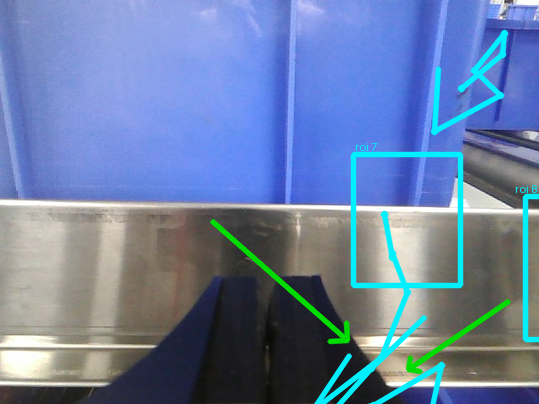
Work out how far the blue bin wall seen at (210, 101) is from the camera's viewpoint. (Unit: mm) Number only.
216
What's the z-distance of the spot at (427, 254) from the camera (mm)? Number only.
213
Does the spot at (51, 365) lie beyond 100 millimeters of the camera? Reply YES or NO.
YES
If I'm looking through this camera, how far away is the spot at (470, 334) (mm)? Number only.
220
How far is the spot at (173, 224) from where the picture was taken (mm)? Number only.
210
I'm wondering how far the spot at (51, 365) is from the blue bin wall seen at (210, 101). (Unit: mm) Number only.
154
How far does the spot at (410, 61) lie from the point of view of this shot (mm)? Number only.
213
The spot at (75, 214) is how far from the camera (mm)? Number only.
207
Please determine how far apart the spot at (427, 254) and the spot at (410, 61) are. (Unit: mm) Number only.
98
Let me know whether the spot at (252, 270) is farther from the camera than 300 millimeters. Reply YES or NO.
NO
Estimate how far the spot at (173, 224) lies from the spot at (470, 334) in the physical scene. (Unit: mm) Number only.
164
